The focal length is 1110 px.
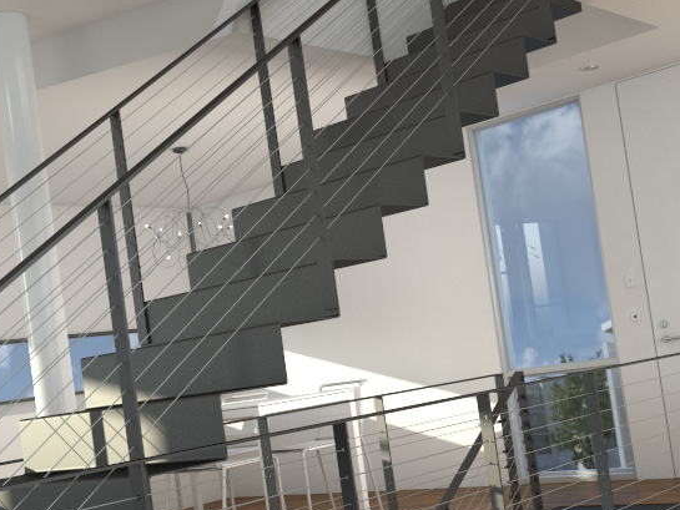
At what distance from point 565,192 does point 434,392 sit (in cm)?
153

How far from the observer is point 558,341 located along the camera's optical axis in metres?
6.42

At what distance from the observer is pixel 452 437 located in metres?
6.87

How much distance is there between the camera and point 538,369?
21.2 feet

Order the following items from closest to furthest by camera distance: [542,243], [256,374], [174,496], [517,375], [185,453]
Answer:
[185,453], [256,374], [517,375], [542,243], [174,496]

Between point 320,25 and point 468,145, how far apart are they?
2.22 m

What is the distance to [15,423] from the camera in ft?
16.5

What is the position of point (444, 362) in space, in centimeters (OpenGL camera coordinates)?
(66, -67, -689)

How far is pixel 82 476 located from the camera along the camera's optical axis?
2877 mm

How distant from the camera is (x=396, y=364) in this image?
7162 mm

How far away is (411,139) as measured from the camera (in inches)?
154

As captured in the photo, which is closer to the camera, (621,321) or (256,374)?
(256,374)

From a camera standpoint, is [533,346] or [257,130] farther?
[533,346]

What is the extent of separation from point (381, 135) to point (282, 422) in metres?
4.22

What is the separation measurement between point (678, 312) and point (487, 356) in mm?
1283

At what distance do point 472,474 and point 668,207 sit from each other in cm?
207

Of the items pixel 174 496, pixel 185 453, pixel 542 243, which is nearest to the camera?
pixel 185 453

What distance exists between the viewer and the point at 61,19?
15.1 ft

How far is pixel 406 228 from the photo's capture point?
23.3ft

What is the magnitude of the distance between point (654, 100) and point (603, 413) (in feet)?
5.86

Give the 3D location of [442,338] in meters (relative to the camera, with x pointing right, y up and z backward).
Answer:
(0.64, -0.53, -6.90)

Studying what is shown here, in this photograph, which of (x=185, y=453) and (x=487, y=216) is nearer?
(x=185, y=453)

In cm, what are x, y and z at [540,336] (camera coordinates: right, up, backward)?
(119, -48, -650)
